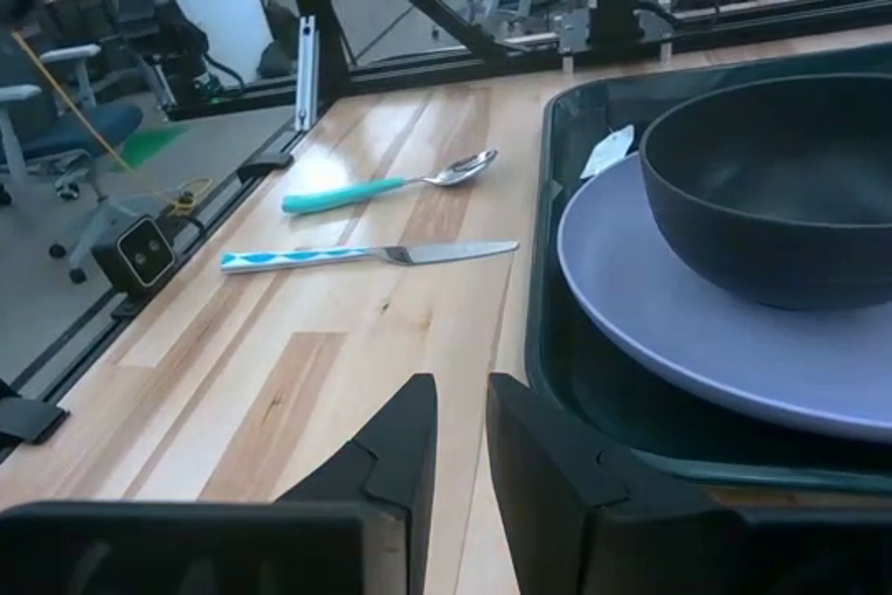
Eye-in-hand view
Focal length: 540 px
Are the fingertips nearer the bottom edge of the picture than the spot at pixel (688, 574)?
No.
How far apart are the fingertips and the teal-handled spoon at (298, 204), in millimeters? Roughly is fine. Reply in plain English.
The straight-line distance between the gripper tips and the teal-handled spoon at (298, 204) is 401 mm.
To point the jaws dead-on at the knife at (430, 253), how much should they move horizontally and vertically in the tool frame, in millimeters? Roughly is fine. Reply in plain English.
Aligning the claw with the knife at (430, 253) in the gripper's frame takes 5 mm to the right and 50 mm down.
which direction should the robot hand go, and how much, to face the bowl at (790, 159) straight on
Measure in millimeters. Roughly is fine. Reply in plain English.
Centering the claw on the bowl at (790, 159) means moving it 202 mm to the right and 25 mm up.
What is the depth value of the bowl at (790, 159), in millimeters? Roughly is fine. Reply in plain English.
The depth of the bowl at (790, 159) is 297 mm.
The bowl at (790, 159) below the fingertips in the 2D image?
No.
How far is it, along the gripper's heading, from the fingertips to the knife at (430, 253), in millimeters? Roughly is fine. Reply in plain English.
The fingertips would come level with the knife at (430, 253) after a forward move of 283 mm.
